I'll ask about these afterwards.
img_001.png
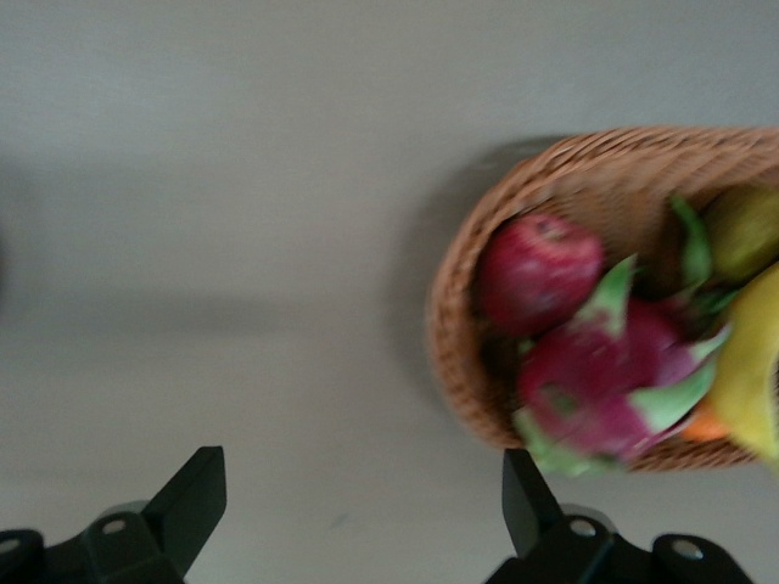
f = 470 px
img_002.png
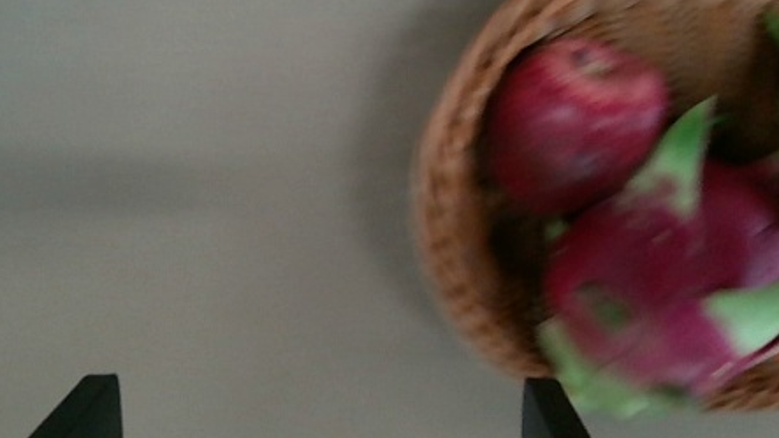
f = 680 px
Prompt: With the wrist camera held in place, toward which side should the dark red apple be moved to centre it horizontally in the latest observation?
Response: Left.

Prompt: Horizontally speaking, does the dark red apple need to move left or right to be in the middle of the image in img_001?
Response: Left.

